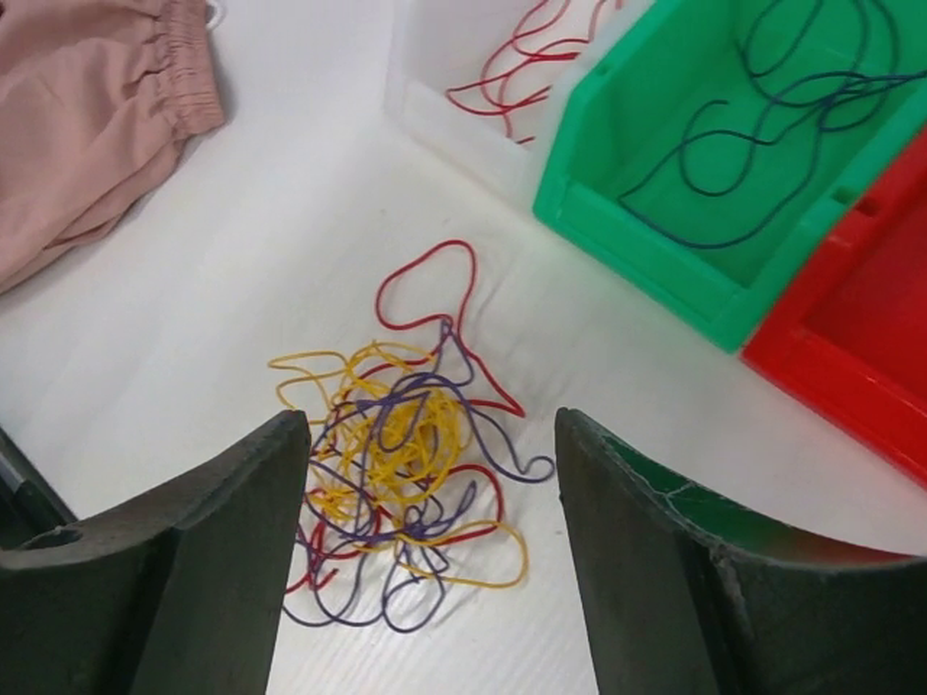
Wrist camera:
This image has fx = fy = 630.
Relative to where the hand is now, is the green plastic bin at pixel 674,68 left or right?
Confirmed: right.
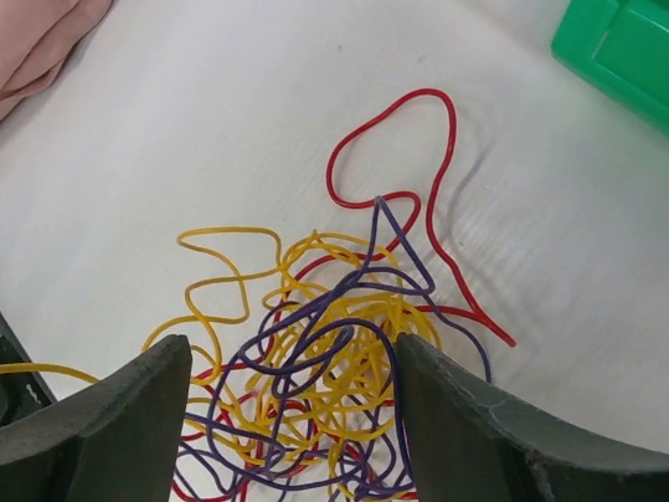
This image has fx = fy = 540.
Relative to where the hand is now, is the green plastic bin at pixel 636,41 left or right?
Confirmed: right.
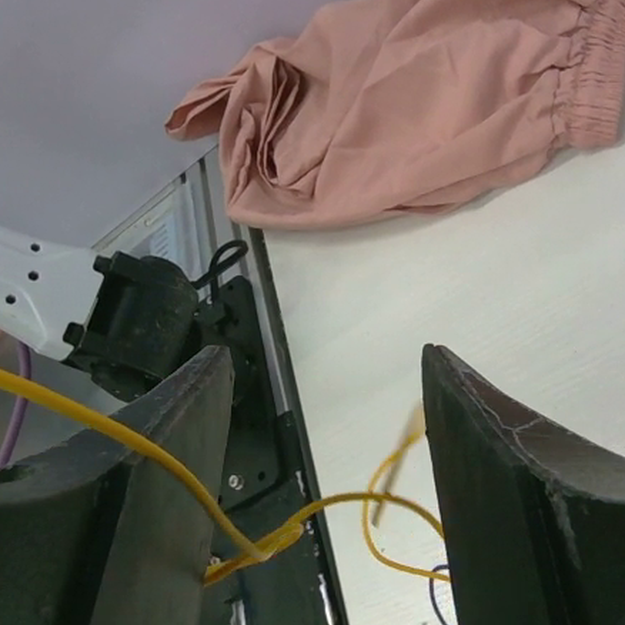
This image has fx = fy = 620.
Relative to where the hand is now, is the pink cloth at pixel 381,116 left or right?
Confirmed: right.
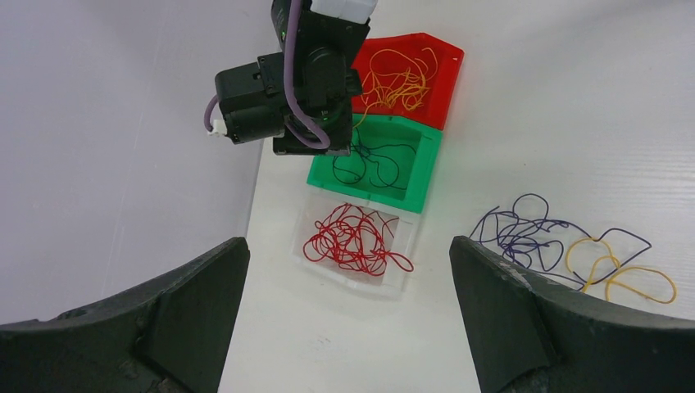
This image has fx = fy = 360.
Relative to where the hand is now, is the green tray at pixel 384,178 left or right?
Confirmed: right.
